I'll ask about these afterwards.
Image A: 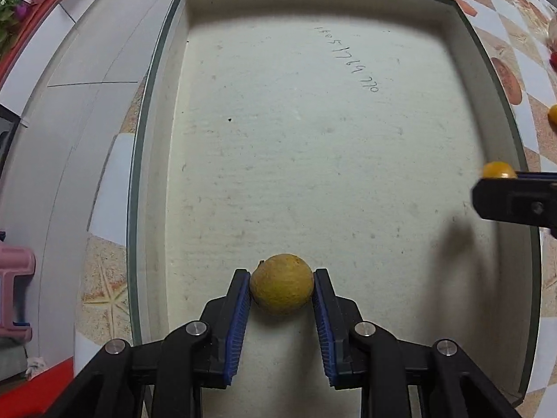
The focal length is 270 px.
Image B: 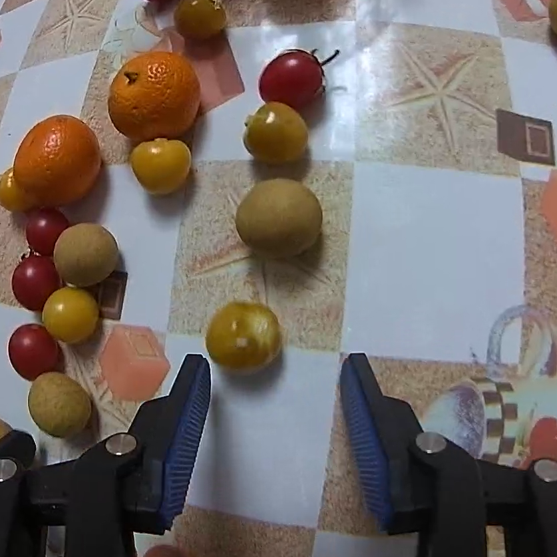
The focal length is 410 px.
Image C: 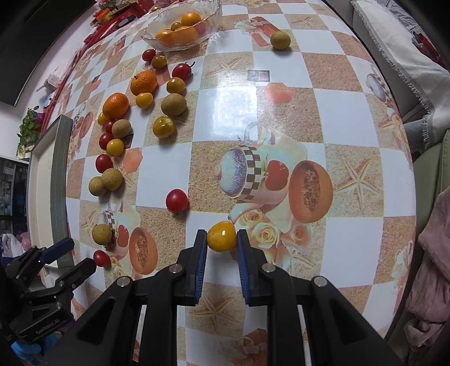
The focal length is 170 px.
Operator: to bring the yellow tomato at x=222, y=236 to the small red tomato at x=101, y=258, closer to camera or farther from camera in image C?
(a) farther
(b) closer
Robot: a
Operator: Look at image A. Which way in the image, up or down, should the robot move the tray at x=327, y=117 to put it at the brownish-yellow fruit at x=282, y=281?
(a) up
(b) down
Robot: b
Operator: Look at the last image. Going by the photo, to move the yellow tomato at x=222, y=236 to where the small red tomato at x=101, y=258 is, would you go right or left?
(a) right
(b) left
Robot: b
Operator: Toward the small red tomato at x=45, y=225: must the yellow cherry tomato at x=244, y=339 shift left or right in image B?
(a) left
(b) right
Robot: a
